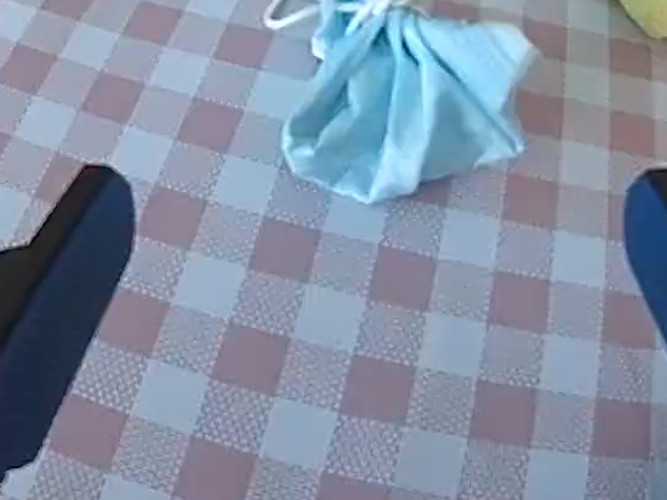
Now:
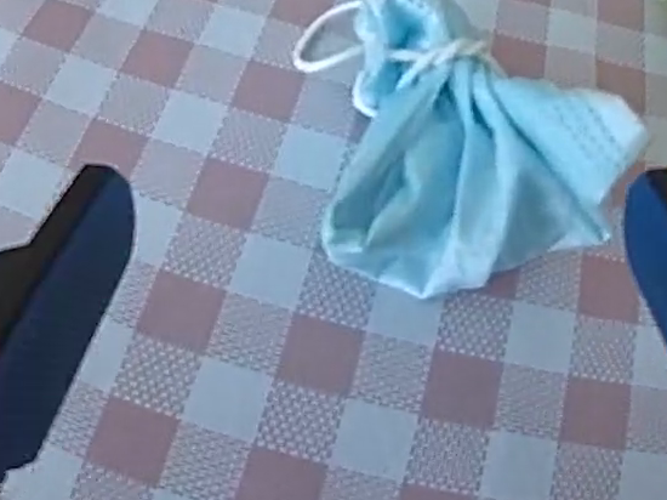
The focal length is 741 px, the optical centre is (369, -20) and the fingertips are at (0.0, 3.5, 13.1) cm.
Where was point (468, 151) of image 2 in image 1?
[399, 77]
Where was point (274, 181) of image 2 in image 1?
[248, 115]
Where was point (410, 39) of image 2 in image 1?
out of view
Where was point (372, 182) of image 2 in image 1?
[322, 103]
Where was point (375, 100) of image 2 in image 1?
[327, 45]
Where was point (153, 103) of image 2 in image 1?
[149, 58]
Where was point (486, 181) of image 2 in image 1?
[414, 100]
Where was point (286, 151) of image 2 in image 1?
[258, 91]
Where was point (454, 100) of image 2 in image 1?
[388, 39]
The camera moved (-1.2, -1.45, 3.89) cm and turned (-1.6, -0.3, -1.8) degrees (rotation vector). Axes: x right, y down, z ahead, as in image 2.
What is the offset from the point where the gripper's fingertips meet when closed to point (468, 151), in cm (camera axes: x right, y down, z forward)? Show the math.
Same point in image 1: (399, 77)
Lens distortion: small
Corrected for the turn = (399, 77) rotated by (1.6, 0.3, 1.8) degrees = (400, 57)
Parallax in y = 57 - 151 = -94 px
Pixels from centre = 57 - (-20) = 77 px
Depth = (focal length * move down - pixels from centre * move ahead) / parallax = (741 * (-1.45) - 77 * 3.89) / (-94) = (-1074.45 - 299.53) / (-94) = -1373.98 / (-94) = 14.6 cm
Right of the camera = (x - centre x) * depth / focal length = (468 - 369) * 14.6 / 741 = 2.0 cm
Down from the camera = (y - centre y) * depth / focal length = (151 - (-20)) * 14.6 / 741 = 3.4 cm
From the fingertips = (right, down, depth) - fingertips = (2.0, 3.4, 14.6) - (0.0, 3.5, 13.1) = (2.0, -0.1, 1.5) cm
Between the fingers? maybe
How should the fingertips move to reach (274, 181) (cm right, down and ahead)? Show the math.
Same point in image 1: (248, 115)
Lens distortion: small
Corrected for the turn = (248, 115) rotated by (1.6, 0.3, 1.8) degrees = (249, 90)
Parallax in y = 90 - 181 = -91 px
Pixels from centre = 90 - (-20) = 110 px
Depth = (focal length * move down - pixels from centre * move ahead) / parallax = (741 * (-1.45) - 110 * 3.89) / (-91) = (-1074.45 - 427.9) / (-91) = -1502.35 / (-91) = 16.5 cm
Right of the camera ~ -2.2 cm
Down from the camera ~ 4.6 cm
From the fingertips = (right, down, depth) - fingertips = (-2.2, 4.6, 16.5) - (0.0, 3.5, 13.1) = (-2.2, 1.1, 3.4) cm
Between the fingers? no
